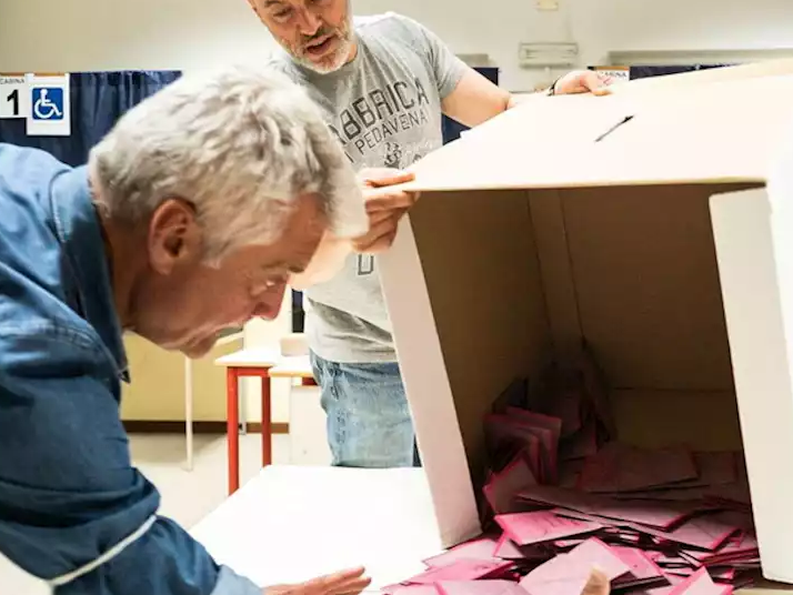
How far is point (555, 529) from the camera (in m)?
0.879
